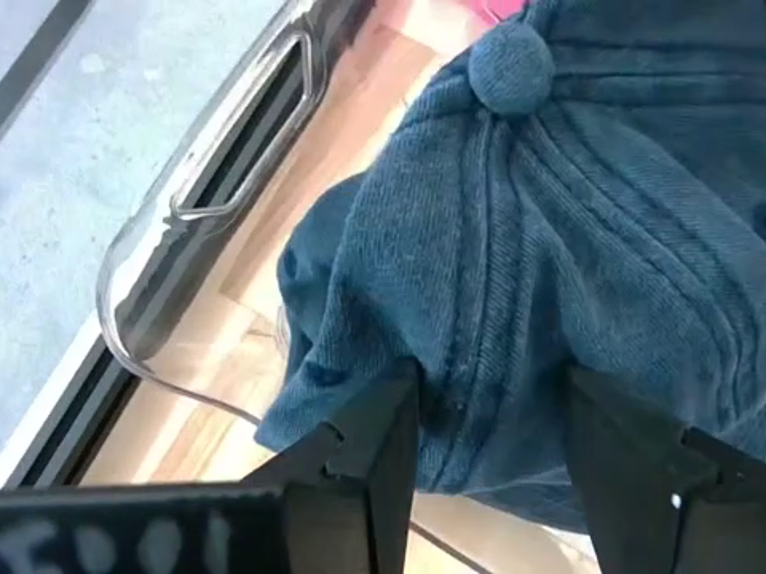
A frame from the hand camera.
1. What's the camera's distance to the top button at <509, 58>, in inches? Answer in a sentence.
From the lens, the top button at <509, 58> is about 4 inches away.
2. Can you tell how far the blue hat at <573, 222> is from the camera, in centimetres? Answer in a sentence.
The range from the camera to the blue hat at <573, 222> is 10 centimetres.
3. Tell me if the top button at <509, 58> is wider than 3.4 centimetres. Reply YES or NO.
NO
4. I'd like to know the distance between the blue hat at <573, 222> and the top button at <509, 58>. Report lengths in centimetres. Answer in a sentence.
The top button at <509, 58> lies at a distance from the blue hat at <573, 222> of about 3 centimetres.
